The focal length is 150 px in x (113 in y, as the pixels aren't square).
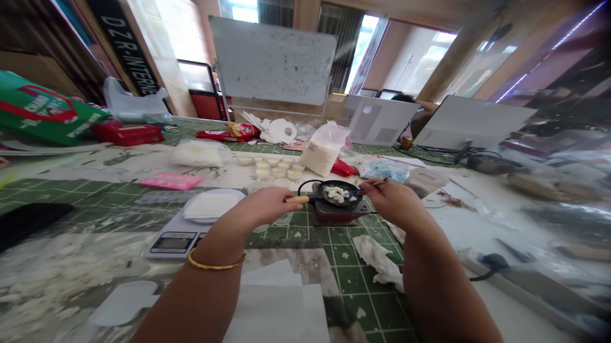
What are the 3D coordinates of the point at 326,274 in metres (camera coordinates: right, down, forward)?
(0.033, 0.248, 0.272)

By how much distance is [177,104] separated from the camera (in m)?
2.188

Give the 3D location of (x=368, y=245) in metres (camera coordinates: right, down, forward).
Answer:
(0.136, 0.217, 0.337)

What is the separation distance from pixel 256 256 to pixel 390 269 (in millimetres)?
258

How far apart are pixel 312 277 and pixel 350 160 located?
0.601 m

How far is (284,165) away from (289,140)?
347mm

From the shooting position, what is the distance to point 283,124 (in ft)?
3.053

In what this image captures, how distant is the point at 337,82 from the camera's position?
6.874 feet

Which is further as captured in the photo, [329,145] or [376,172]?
[376,172]

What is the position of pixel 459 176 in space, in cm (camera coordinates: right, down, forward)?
(76.5, 2.4, 75.6)

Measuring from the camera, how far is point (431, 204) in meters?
0.492

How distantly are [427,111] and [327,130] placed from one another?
5.164 ft

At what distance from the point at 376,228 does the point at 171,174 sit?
0.632 meters

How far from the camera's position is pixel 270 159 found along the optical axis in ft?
1.896

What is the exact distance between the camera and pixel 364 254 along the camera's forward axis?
31.4cm

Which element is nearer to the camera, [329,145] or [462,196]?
[329,145]

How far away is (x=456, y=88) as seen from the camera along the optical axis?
164.0 centimetres

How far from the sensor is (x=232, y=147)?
711mm

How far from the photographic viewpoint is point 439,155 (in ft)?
3.346

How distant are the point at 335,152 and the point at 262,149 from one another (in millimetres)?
384
